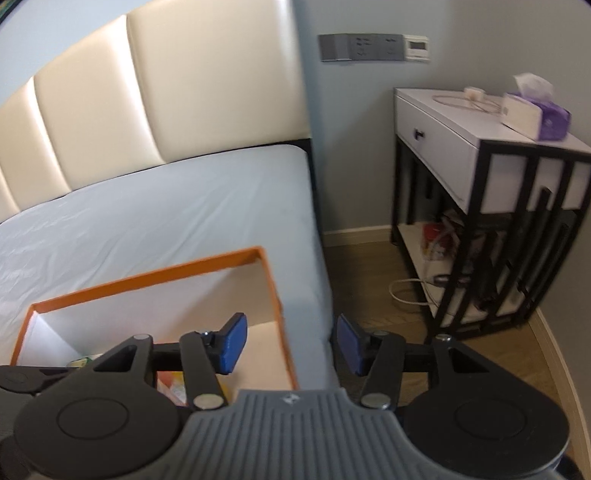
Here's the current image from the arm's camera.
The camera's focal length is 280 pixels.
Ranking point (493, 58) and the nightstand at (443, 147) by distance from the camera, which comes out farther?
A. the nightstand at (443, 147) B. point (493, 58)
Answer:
B.
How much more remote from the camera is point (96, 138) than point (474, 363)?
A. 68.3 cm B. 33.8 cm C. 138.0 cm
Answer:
A.
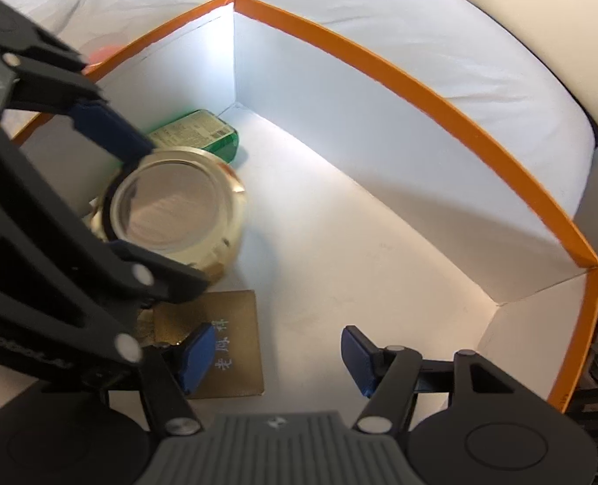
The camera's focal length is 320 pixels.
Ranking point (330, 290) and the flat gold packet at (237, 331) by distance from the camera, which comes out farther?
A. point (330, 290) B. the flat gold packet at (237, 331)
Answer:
A.
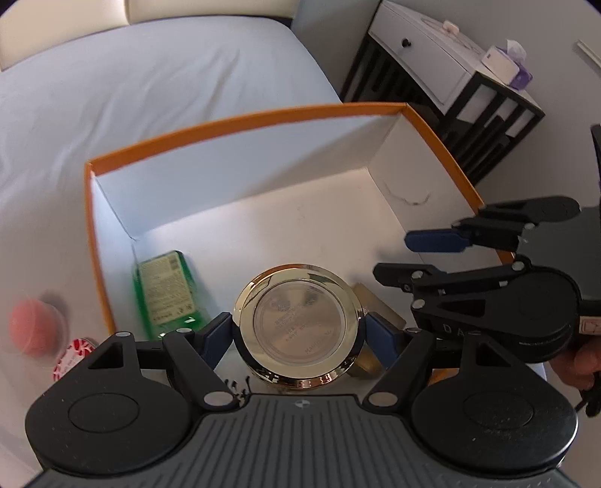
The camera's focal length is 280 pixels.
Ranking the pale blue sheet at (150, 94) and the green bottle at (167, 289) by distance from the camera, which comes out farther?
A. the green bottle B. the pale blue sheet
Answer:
B.
